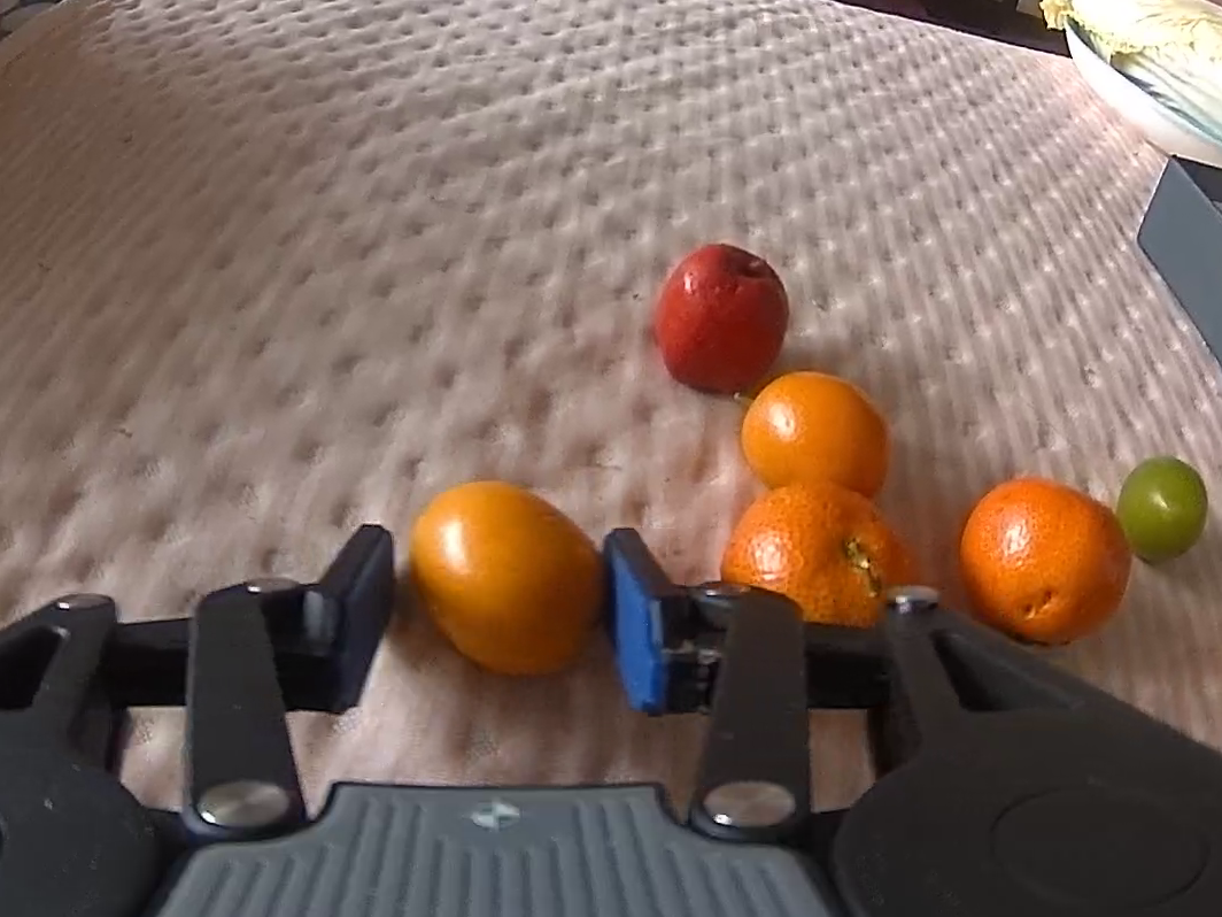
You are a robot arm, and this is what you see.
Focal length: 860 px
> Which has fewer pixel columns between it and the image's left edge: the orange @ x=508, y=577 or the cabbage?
the orange
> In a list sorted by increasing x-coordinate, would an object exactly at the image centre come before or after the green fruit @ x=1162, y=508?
before
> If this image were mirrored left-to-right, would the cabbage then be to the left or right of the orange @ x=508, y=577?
left
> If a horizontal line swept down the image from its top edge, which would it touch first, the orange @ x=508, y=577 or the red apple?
the red apple
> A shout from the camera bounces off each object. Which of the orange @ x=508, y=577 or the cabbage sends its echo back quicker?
the orange
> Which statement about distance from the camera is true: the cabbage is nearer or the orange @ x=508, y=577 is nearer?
the orange is nearer
